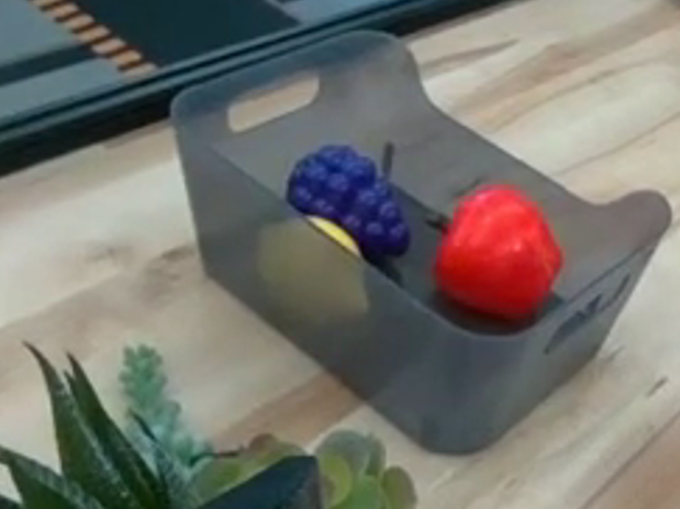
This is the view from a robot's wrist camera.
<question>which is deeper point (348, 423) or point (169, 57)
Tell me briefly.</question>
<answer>Point (169, 57).</answer>
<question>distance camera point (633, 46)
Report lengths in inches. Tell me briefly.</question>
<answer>Estimated at 26.8 in.</answer>
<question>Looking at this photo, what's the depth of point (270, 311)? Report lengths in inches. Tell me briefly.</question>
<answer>Depth: 16.6 in.</answer>
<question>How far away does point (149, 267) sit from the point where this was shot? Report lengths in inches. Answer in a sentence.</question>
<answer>The depth is 17.9 in.</answer>
